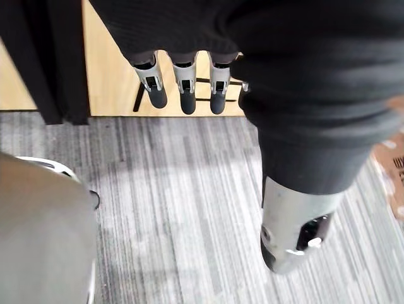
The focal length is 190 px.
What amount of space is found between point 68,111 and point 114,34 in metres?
0.595

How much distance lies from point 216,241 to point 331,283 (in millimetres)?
592

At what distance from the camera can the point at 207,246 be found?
2.130 feet

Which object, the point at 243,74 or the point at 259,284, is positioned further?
the point at 259,284

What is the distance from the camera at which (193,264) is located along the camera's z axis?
24.23 inches

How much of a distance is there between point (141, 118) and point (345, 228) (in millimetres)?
1077

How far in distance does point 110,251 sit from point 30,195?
46.9 centimetres

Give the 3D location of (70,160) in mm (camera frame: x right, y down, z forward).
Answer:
(-399, 9, 562)

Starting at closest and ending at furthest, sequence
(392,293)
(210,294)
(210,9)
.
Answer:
(210,9) → (210,294) → (392,293)

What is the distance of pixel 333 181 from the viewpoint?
0.071 m

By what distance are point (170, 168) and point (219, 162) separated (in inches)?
7.99

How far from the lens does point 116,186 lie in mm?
589

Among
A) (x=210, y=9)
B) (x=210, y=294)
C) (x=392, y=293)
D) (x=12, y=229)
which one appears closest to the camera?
(x=210, y=9)

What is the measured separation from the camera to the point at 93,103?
0.545 metres

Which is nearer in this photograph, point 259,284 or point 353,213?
point 259,284

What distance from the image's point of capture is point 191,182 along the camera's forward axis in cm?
69.3

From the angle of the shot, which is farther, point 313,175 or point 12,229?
point 12,229

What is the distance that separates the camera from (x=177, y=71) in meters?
0.157

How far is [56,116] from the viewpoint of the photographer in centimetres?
55.2

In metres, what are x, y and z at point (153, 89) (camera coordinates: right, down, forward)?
(-0.043, -0.055, 0.156)

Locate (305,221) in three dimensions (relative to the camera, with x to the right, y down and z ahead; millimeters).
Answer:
(43, 28, 84)

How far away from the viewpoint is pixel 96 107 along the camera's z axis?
22.22 inches

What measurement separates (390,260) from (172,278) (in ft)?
3.988
